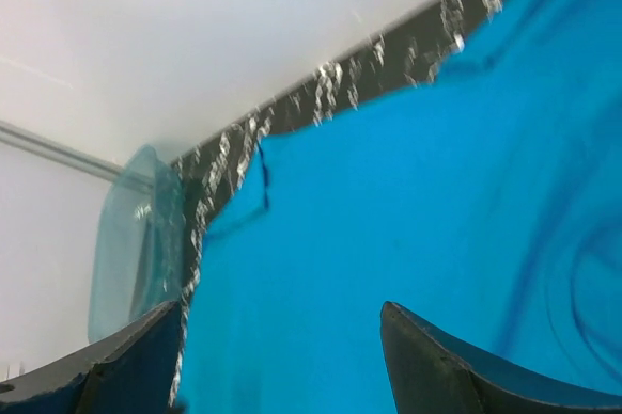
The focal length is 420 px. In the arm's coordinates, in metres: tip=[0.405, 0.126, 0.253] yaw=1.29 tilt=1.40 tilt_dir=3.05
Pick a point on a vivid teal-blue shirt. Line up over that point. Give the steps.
Vivid teal-blue shirt: pixel (459, 200)
Spot straight below the gripper: (524, 382)
Error right in the picture: about -0.015 m
Error up in the picture: about 0.158 m
Picture right, in the arm's axes = (cos(yaw), sin(yaw)) = (cos(1.29), sin(1.29)) = (0.277, 0.961)
Picture up, in the arm's axes = (-sin(yaw), cos(yaw)) = (-0.961, 0.277)
Move = error right * picture right + error up * picture up = -0.015 * (0.277, 0.961) + 0.158 * (-0.961, 0.277) = (-0.156, 0.029) m
Goal = tip + move = (0.405, 0.126) + (-0.156, 0.029) = (0.249, 0.155) m
Length of the move = sqrt((-0.156)^2 + 0.029^2) = 0.159 m
Lined up before moving (within 0.02 m)? 0.159 >= 0.02, so no
